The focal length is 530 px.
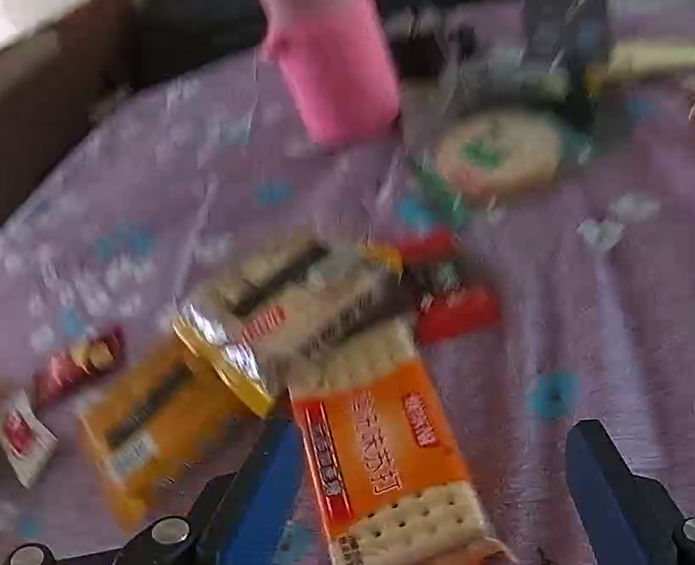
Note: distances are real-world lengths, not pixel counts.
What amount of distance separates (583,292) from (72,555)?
0.285 metres

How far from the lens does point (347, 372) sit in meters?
0.218

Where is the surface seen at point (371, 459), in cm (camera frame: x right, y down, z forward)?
(0.8, 6.5, 18.5)

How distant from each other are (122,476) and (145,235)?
0.210 meters

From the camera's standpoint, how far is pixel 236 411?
233 mm

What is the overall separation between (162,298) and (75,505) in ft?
0.470

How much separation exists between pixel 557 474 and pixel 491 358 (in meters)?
0.062

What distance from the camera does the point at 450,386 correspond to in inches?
8.51

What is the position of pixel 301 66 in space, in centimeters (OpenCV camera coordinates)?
(-3.6, -15.2, 35.0)

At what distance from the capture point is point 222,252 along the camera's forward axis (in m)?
0.336

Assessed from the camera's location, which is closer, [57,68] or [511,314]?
[511,314]

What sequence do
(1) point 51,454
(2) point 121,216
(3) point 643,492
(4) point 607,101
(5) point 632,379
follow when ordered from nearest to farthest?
(3) point 643,492
(5) point 632,379
(1) point 51,454
(4) point 607,101
(2) point 121,216

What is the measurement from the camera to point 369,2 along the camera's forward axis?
33.9 centimetres

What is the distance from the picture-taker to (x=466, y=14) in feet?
1.546

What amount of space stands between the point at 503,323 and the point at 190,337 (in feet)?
0.482

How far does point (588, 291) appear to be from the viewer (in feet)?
0.724

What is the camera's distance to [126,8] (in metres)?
1.613

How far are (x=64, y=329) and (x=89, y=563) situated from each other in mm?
326

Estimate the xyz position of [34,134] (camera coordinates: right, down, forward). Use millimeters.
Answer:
(-963, -440, 1340)

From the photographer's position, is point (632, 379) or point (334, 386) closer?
point (632, 379)

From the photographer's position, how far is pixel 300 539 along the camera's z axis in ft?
0.626

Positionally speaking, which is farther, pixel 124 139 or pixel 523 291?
pixel 124 139

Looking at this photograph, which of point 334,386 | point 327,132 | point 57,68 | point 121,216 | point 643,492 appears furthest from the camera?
point 57,68
